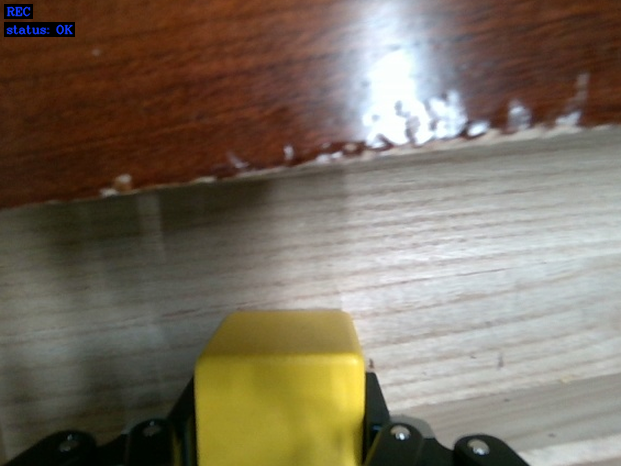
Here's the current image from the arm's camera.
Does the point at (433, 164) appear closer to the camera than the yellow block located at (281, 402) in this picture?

No.

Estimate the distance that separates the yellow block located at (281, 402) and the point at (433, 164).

The distance is about 10.8 cm.

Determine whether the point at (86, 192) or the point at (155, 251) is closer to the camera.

That would be the point at (86, 192).

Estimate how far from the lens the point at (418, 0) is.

It's about 7.4 cm away.

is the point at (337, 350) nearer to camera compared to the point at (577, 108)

No.

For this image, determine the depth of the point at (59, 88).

Roughly 7.2 cm.

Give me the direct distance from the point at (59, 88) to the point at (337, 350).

approx 9.5 cm

